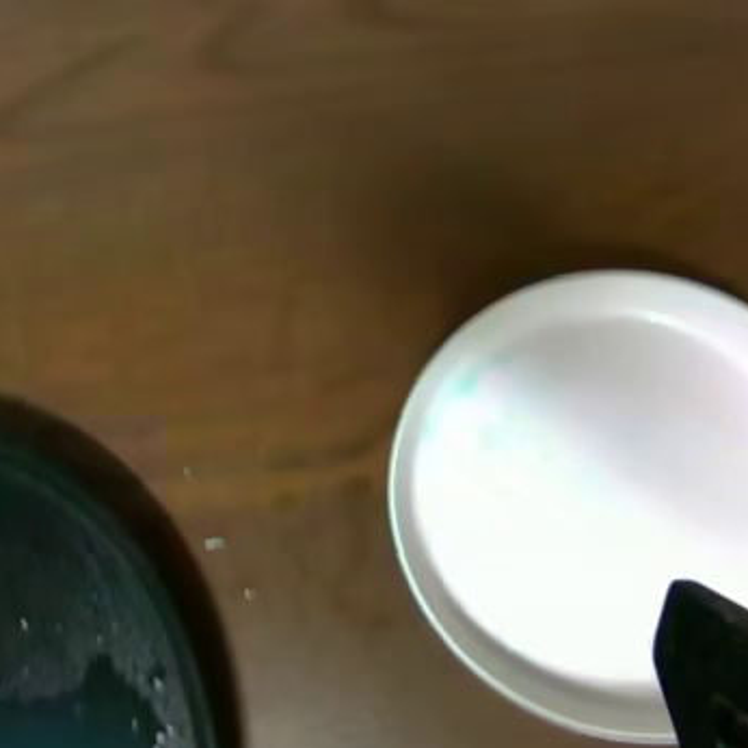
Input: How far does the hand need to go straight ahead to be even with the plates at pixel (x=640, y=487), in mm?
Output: 190 mm from the fingertips.
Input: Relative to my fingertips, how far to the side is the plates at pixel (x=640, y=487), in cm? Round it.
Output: Should be 15 cm right.
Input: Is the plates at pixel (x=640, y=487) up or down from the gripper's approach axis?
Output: It's down.
